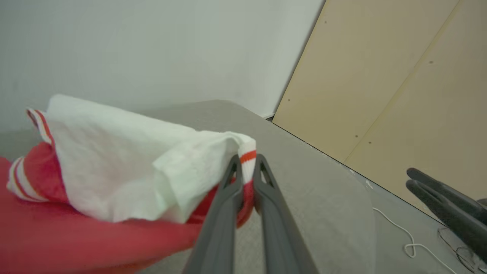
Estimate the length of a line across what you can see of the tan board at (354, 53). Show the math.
Real span ~ 52.9 cm
Endpoints: (314, 27), (401, 84)
Span in the image = sqrt((401 - 314)**2 + (84 - 27)**2) = 104 px
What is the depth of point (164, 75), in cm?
56.1
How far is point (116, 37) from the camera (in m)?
0.409
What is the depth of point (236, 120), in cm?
44.5
